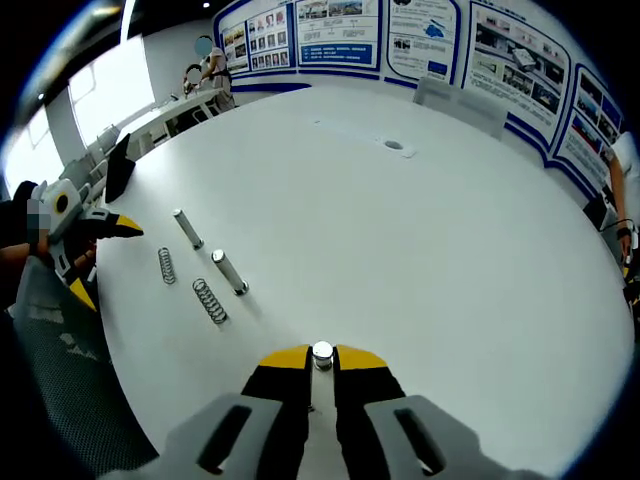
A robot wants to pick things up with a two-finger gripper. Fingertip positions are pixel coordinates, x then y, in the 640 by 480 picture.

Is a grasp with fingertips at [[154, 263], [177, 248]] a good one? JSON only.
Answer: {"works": true}

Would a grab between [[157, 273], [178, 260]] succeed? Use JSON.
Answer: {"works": true}

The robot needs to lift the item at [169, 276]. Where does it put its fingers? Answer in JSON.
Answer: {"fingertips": [[156, 271], [178, 257]]}

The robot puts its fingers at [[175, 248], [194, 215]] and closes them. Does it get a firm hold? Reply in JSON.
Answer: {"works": true}

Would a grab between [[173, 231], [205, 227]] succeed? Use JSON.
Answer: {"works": true}

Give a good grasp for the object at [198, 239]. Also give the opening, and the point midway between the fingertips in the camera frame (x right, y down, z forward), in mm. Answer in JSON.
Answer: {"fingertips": [[182, 241], [193, 221]], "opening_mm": 32, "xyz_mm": [-158, -18, 207]}

